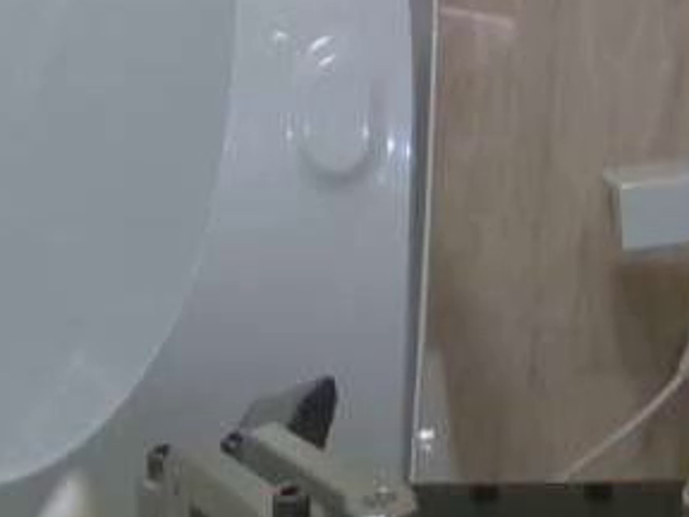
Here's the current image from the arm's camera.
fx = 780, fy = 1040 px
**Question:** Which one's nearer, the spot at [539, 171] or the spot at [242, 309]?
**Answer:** spot at [242, 309]

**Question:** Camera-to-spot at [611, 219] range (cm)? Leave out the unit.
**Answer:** 64.8

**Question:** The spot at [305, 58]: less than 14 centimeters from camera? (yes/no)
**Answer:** No

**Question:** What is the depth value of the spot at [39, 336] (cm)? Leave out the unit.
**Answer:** 42.9

